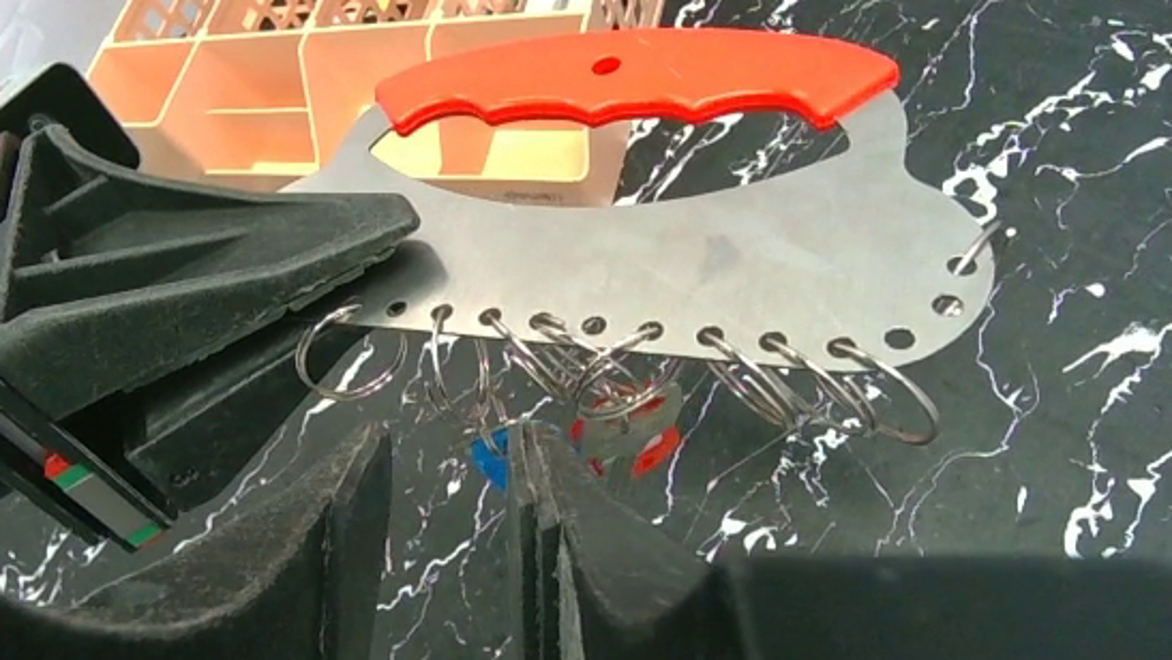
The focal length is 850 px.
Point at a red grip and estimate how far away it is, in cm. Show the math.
Location: (641, 78)
Endpoints: (380, 83), (898, 78)
Size in pixels = sqrt((898 - 380)^2 + (83 - 78)^2) = 518 px
True size ≈ 11.5 cm
Distance from the camera = focal length * true size / size in pixels = 850 * 11.5 / 518 = 18.9 cm
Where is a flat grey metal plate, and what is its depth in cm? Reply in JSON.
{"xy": [663, 228], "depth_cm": 15.4}
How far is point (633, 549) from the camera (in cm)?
8.6
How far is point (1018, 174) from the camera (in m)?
0.373
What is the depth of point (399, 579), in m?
0.396
